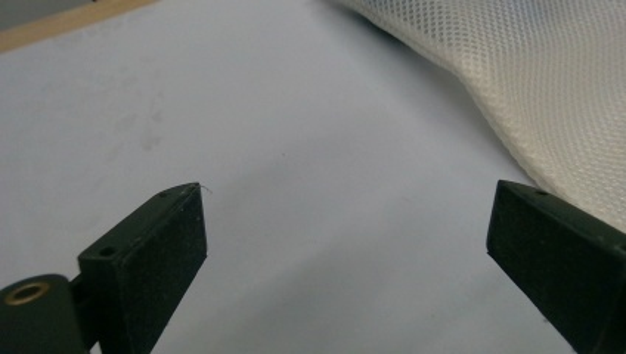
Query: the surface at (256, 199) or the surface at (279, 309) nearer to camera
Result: the surface at (279, 309)
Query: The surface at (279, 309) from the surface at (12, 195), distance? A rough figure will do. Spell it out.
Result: eighteen centimetres
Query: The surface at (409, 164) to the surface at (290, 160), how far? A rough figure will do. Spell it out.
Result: seven centimetres
